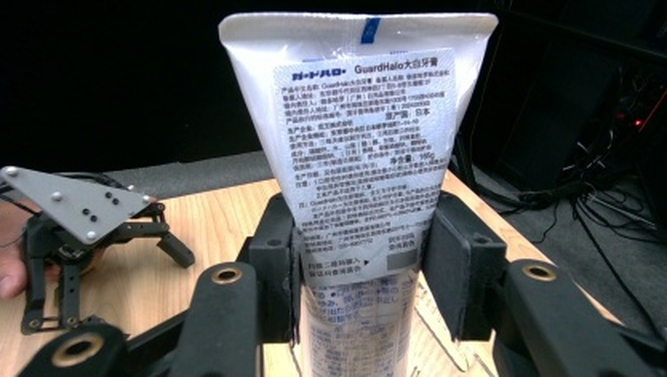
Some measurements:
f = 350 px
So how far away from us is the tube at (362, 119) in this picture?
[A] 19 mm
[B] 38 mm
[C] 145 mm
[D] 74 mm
[D]

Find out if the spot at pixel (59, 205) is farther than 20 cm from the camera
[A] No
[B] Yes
[B]

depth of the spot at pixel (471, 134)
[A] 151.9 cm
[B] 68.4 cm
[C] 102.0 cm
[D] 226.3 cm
[A]

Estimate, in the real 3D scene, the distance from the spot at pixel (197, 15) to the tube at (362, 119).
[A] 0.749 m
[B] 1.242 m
[B]

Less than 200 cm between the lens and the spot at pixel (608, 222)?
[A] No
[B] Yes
[B]

